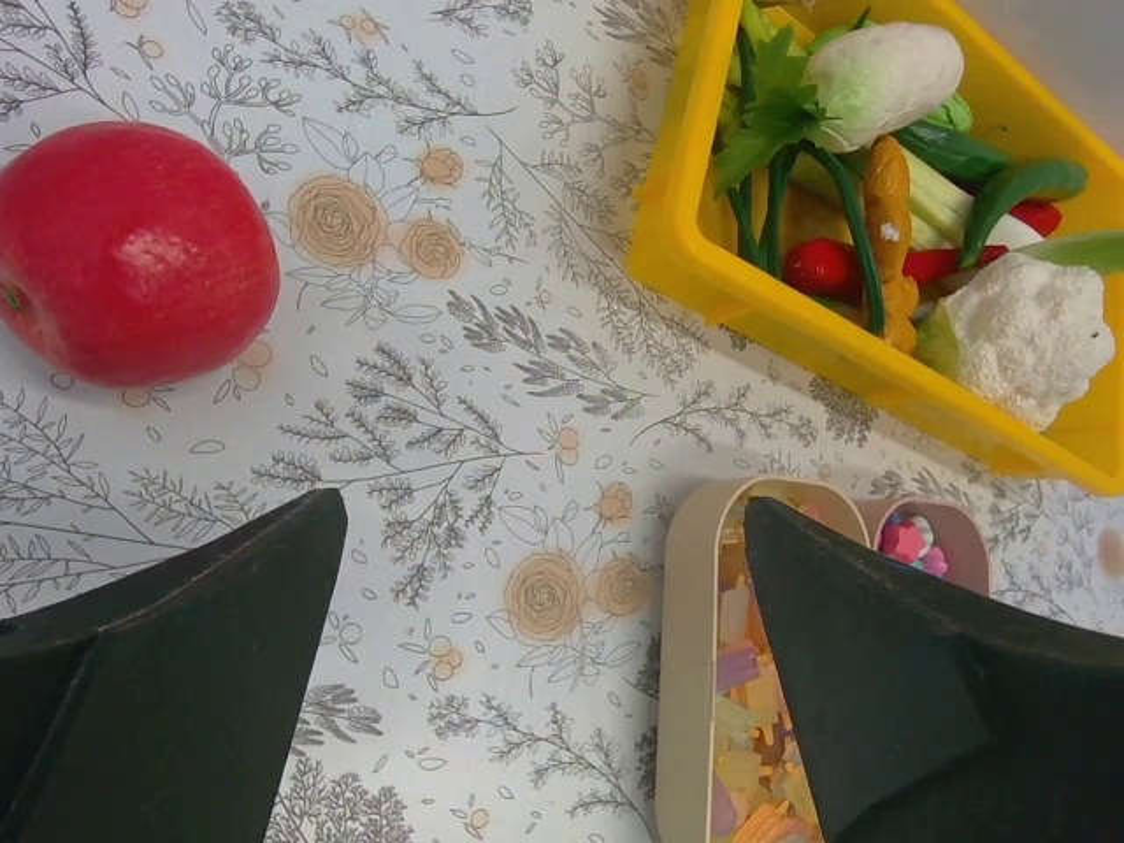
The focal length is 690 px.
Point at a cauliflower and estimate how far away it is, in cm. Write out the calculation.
Location: (1031, 332)
Opposite edges: (980, 273), (1085, 391)
Size in the image = sqrt((1085 - 980)**2 + (391 - 273)**2) = 158 px
Real size ~ 8.9 cm
Distance from the camera = focal length * real size / size in the image = 690 * 8.9 / 158 = 38.9 cm
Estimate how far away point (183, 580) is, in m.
0.094
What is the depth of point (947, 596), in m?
0.090
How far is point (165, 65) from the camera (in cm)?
26.0
